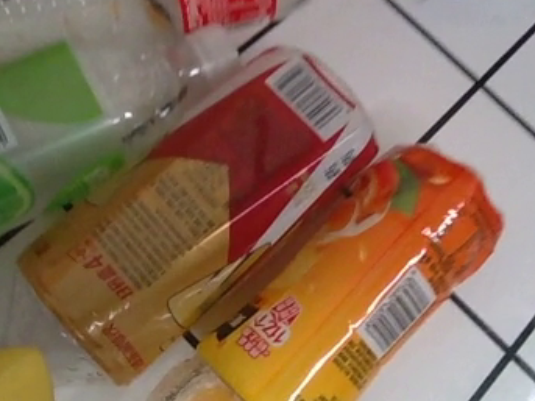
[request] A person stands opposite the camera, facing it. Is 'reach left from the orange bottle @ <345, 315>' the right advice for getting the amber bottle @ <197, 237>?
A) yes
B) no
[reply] B)
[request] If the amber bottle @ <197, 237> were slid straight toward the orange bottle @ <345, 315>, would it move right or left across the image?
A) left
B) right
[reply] B)
